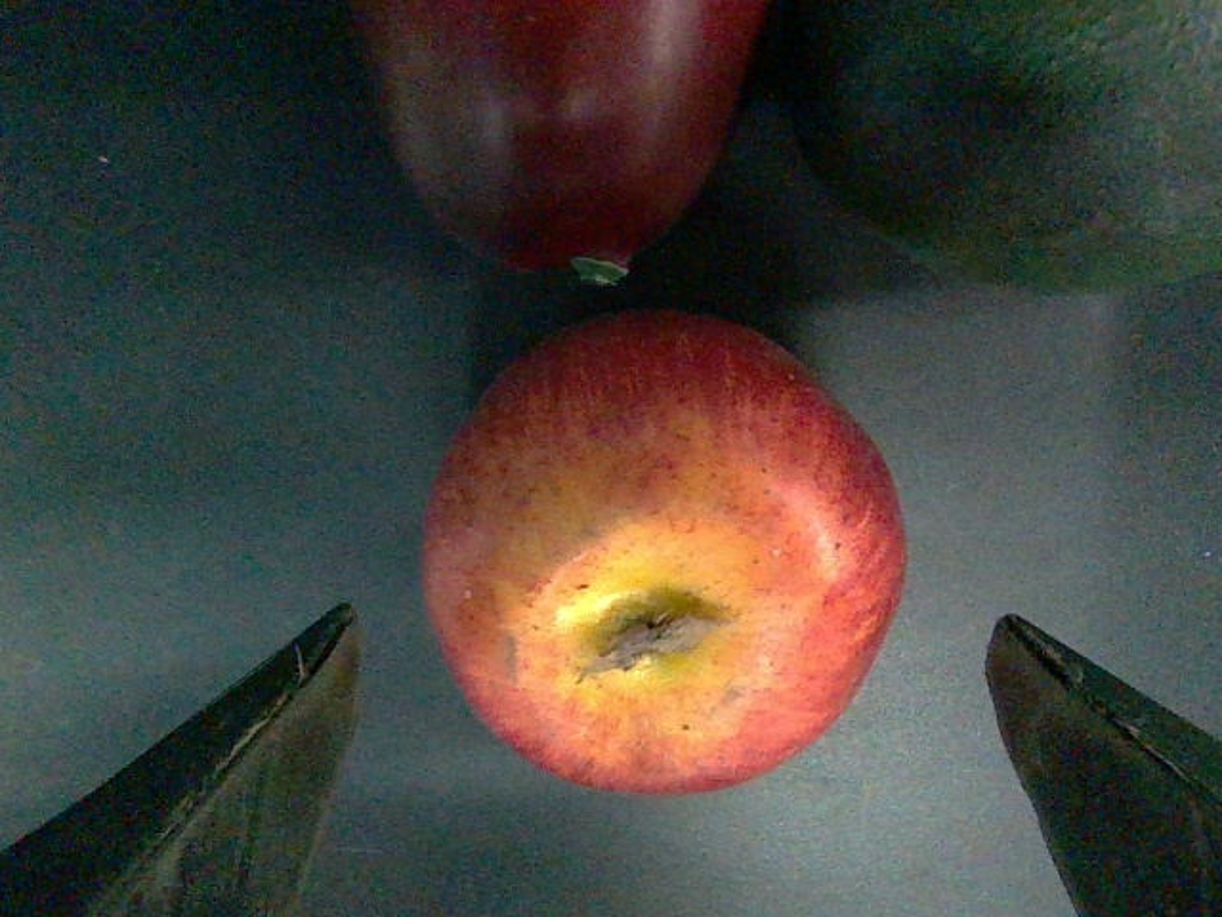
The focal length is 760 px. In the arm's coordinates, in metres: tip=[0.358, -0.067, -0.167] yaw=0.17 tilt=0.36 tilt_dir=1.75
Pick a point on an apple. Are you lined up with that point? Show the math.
Apple: pixel (665, 554)
Spot straight below the gripper: (669, 630)
Offset right in the picture: about -0.001 m
Offset up in the picture: about 0.010 m
Picture right, in the arm's axes = (cos(yaw), sin(yaw)) = (cos(0.17), sin(0.17)) = (0.986, 0.169)
Picture up, in the arm's axes = (-sin(yaw), cos(yaw)) = (-0.169, 0.986)
Move = offset right * picture right + offset up * picture up = -0.001 * (0.986, 0.169) + 0.010 * (-0.169, 0.986) = (-0.003, 0.010) m
New position = tip + move = (0.358, -0.067) + (-0.003, 0.010) = (0.355, -0.057) m
Distance to move = sqrt((-0.003)^2 + 0.010^2) = 0.010 m
Lined up (within 0.02 m)? 0.010 < 0.02, so yes
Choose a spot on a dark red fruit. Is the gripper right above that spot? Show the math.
Dark red fruit: pixel (556, 123)
Spot straight below the gripper: (669, 630)
Offset right in the picture: about -0.017 m
Offset up in the picture: about 0.066 m
Picture right, in the arm's axes = (cos(yaw), sin(yaw)) = (cos(0.17), sin(0.17)) = (0.986, 0.169)
Picture up, in the arm's axes = (-sin(yaw), cos(yaw)) = (-0.169, 0.986)
Move = offset right * picture right + offset up * picture up = -0.017 * (0.986, 0.169) + 0.066 * (-0.169, 0.986) = (-0.028, 0.062) m
New position = tip + move = (0.358, -0.067) + (-0.028, 0.062) = (0.330, -0.005) m
Distance to move = sqrt((-0.028)^2 + 0.062^2) = 0.068 m
Lined up (within 0.02 m)? 0.068 >= 0.02, so no
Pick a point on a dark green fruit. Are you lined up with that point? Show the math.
Dark green fruit: pixel (1012, 134)
Spot straight below the gripper: (669, 630)
Offset right in the picture: about 0.041 m
Offset up in the picture: about 0.065 m
Picture right, in the arm's axes = (cos(yaw), sin(yaw)) = (cos(0.17), sin(0.17)) = (0.986, 0.169)
Picture up, in the arm's axes = (-sin(yaw), cos(yaw)) = (-0.169, 0.986)
Move = offset right * picture right + offset up * picture up = 0.041 * (0.986, 0.169) + 0.065 * (-0.169, 0.986) = (0.029, 0.071) m
New position = tip + move = (0.358, -0.067) + (0.029, 0.071) = (0.387, 0.004) m
Distance to move = sqrt(0.029^2 + 0.071^2) = 0.077 m
Lined up (within 0.02 m)? 0.077 >= 0.02, so no
